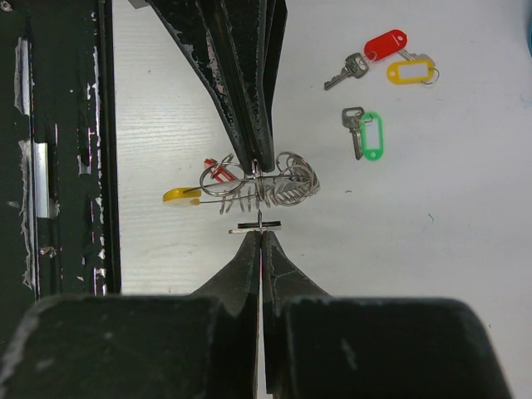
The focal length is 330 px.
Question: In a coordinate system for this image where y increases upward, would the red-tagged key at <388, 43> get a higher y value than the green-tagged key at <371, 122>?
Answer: yes

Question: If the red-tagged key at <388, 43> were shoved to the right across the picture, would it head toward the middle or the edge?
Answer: the edge

